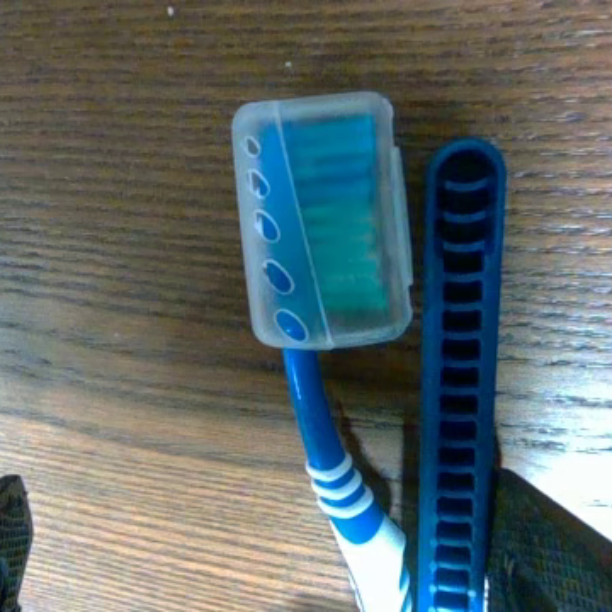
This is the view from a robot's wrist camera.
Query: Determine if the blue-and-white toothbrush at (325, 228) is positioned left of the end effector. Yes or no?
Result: No.
